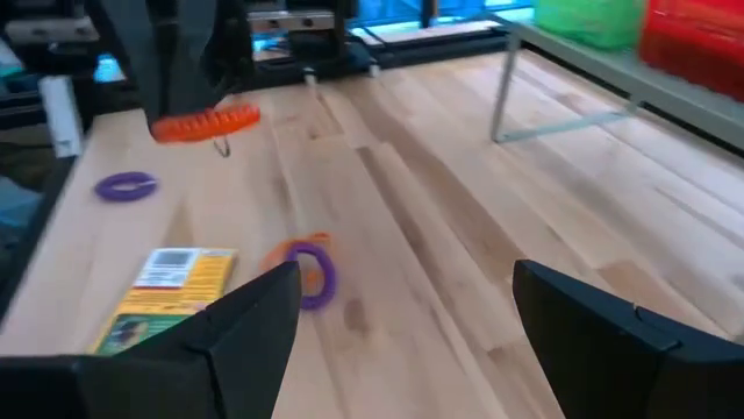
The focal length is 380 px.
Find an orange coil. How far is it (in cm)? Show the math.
Location: (198, 127)
Endpoints: (152, 134), (259, 115)
Apparent size = √((259 - 152)² + (134 - 115)²) = 109 px
Real size ≈ 4.8 cm
Distance from the camera = focal length × real size / apparent size = 380 × 4.8 / 109 = 16.7 cm
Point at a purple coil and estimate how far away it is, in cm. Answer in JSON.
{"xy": [314, 302], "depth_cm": 28.0}
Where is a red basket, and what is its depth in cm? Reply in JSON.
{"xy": [693, 28], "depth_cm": 24.0}
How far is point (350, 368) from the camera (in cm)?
24.9
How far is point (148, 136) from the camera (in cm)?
48.1
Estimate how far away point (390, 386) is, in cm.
23.9
